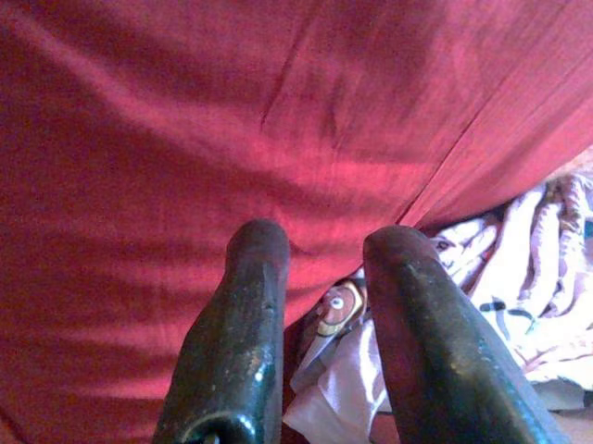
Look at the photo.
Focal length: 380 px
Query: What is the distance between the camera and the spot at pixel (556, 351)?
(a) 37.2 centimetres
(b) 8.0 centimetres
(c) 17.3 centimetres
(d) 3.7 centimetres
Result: a
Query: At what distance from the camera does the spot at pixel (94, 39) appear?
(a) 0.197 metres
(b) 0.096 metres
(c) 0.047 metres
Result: b
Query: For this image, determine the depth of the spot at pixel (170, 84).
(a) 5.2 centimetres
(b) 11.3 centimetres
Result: b
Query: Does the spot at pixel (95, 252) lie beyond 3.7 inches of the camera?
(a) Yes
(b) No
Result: a
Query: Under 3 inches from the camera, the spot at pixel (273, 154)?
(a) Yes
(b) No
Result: b
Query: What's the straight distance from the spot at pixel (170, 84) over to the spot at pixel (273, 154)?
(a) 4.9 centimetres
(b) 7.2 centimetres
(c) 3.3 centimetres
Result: a
